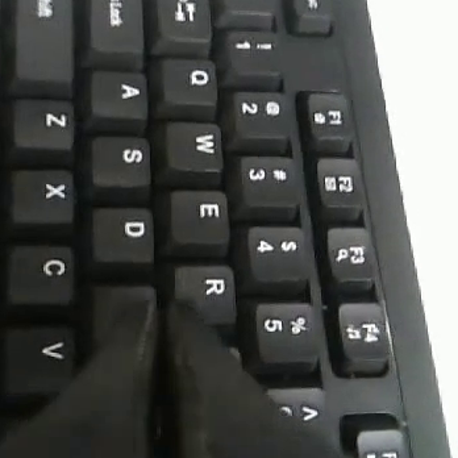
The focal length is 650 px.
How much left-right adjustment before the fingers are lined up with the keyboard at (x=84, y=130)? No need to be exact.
2 centimeters to the left or so.
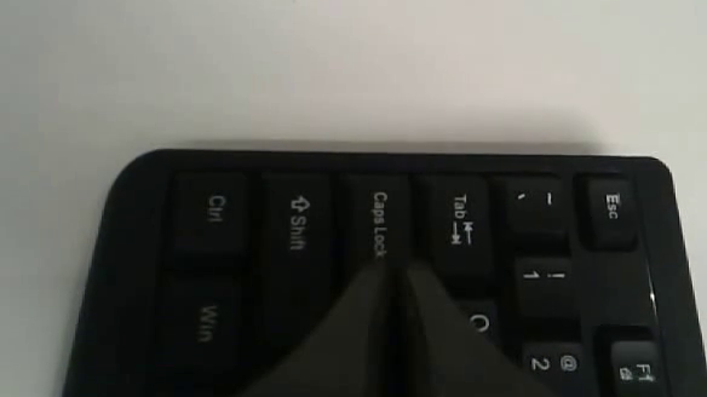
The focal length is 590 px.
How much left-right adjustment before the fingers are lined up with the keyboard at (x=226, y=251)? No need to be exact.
4 centimeters to the left or so.
